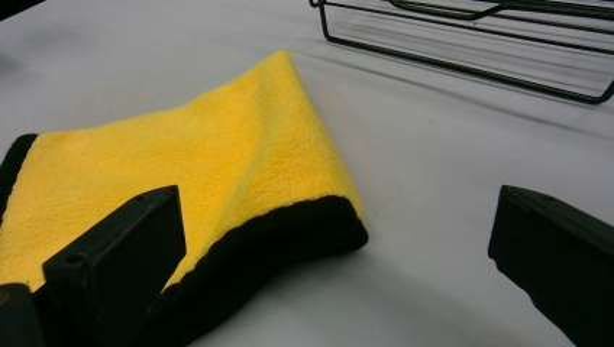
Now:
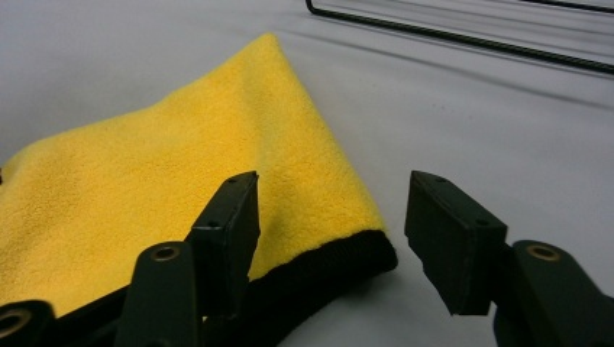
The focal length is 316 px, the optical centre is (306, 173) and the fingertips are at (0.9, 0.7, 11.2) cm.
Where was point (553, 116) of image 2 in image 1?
[529, 135]
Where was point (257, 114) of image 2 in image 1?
[265, 113]
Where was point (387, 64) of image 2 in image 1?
[387, 84]
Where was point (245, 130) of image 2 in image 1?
[254, 127]
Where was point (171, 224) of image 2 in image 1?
[184, 197]
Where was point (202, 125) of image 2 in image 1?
[219, 121]
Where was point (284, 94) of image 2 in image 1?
[286, 94]
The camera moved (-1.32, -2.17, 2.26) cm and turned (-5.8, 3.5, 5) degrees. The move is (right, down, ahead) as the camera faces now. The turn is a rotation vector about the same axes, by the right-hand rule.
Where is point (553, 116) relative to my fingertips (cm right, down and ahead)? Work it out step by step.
In image 1: (529, 135)
Lens distortion: small
With the camera's turn undone = (529, 135) rotated by (5.8, -3.5, -5) degrees = (500, 86)
Shift in x = 500 - 553 = -53 px
Pixels from centre = 500 - 306 = 194 px
Depth = (focal length * move right - pixels from centre * move ahead) / shift = (316 * (-1.32) - 194 * 2.26) / (-53) = (-417.12 - 438.44) / (-53) = -855.56 / (-53) = 16.1 cm
Right of the camera ~ 12.8 cm
Down from the camera ~ -2.9 cm
Offset = (right, down, depth) - fingertips = (12.8, -2.9, 16.1) - (0.9, 0.7, 11.2) = (11.9, -3.6, 4.9) cm
Would the fingertips close on that exact spot? no
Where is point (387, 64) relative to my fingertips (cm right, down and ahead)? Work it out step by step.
In image 1: (387, 84)
Lens distortion: small
With the camera's turn undone = (387, 84) rotated by (5.8, -3.5, -5) degrees = (360, 44)
Shift in x = 360 - 387 = -27 px
Pixels from centre = 360 - 306 = 54 px
Depth = (focal length * move right - pixels from centre * move ahead) / shift = (316 * (-1.32) - 54 * 2.26) / (-27) = (-417.12 - 122.04) / (-27) = -539.16 / (-27) = 20.0 cm
Right of the camera = (x - centre x) * depth / focal length = (387 - 306) * 20.0 / 316 = 5.1 cm
Down from the camera = (y - centre y) * depth / focal length = (64 - 173) * 20.0 / 316 = -6.9 cm
Offset = (right, down, depth) - fingertips = (5.1, -6.9, 20.0) - (0.9, 0.7, 11.2) = (4.2, -7.6, 8.8) cm
Would the fingertips close on that exact spot? no
